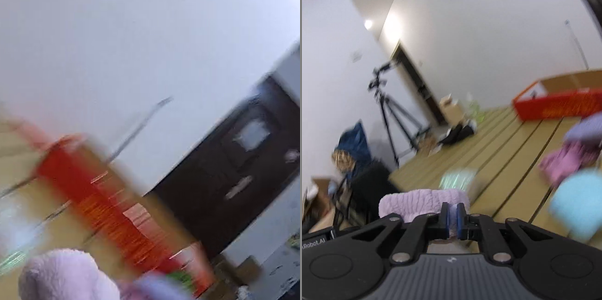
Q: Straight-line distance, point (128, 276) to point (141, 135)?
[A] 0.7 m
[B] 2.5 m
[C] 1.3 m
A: C
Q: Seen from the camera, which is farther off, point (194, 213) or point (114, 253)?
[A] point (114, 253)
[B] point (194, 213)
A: B
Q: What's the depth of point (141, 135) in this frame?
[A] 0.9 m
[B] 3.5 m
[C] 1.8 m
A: C
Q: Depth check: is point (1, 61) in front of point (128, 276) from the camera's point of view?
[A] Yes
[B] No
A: B
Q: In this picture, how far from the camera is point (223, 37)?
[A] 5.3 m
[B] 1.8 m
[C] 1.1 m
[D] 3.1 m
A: B
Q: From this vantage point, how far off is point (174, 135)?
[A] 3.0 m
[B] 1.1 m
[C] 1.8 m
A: C
